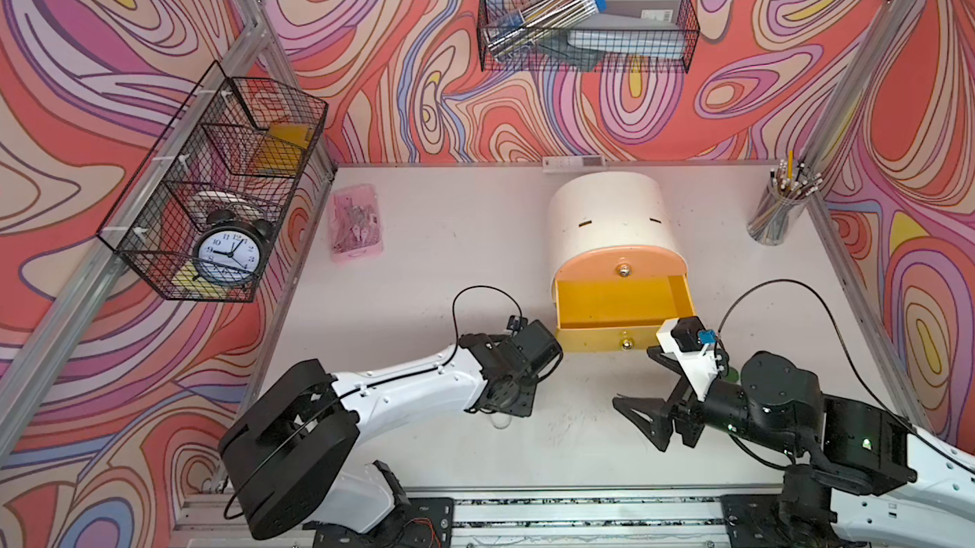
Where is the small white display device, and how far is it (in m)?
(549, 165), 1.214 m
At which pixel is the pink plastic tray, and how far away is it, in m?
(356, 234), 1.073 m
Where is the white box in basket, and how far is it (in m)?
(628, 25), 0.901 m
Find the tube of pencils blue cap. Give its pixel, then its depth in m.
(526, 25), 0.811 m
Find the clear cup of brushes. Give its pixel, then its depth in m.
(778, 209), 1.004 m
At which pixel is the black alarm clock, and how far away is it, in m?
(228, 253), 0.688 m
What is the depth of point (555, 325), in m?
0.770
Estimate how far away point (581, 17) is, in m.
0.810
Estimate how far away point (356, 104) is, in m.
1.126
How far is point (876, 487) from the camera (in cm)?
48.9
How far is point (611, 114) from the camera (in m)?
1.164
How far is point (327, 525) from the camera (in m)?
0.746
